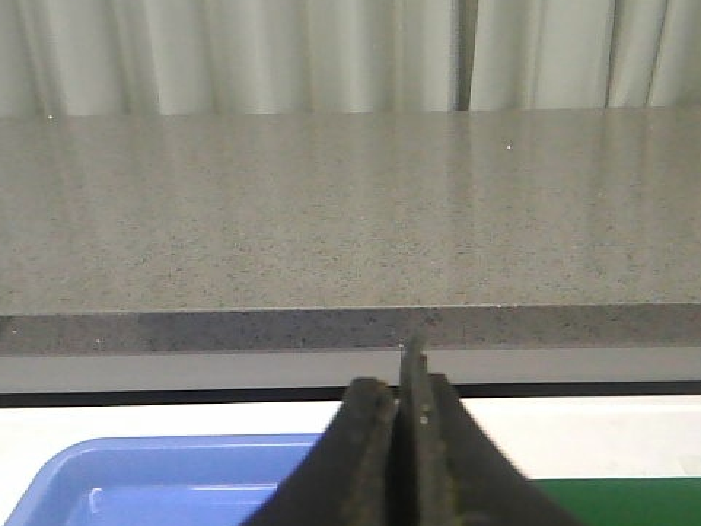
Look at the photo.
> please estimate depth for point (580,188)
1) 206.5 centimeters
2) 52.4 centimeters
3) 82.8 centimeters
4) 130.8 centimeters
3)
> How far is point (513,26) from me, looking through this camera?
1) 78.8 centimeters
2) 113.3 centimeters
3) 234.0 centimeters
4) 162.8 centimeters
2)
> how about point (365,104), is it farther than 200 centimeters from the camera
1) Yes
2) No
2)
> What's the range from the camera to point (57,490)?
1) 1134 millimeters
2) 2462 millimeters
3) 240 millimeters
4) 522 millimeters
4)
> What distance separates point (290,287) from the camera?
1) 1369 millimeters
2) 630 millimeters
2)
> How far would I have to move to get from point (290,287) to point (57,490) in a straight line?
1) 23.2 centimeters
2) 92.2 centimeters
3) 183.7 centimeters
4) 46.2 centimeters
1)
